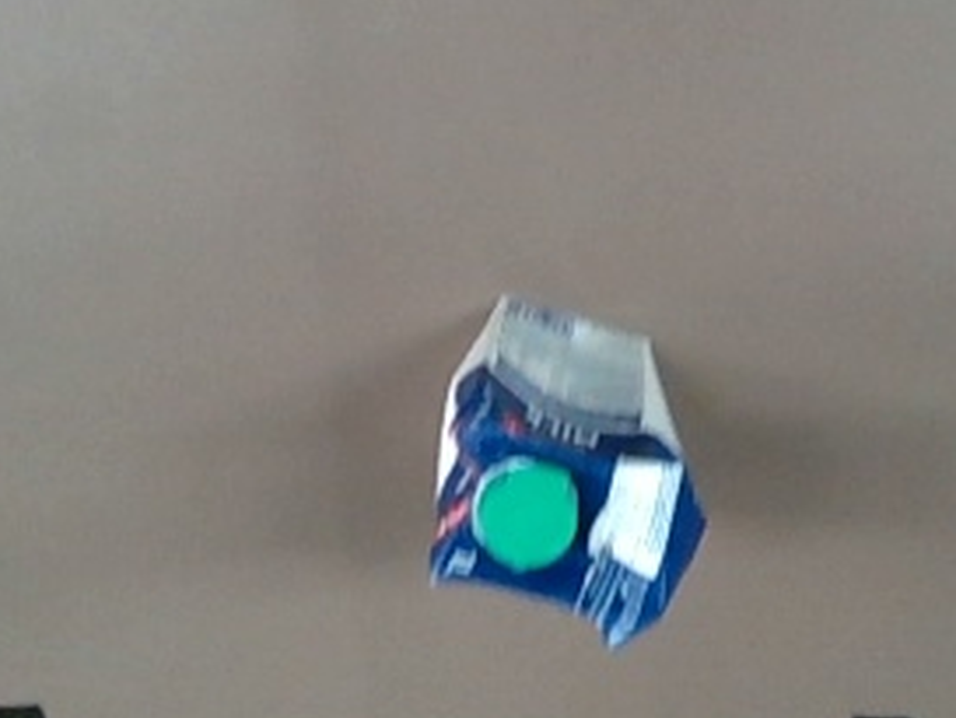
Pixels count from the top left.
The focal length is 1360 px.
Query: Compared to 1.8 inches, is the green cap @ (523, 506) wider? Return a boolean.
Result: false
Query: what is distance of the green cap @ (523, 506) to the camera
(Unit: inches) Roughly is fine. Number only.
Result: 17
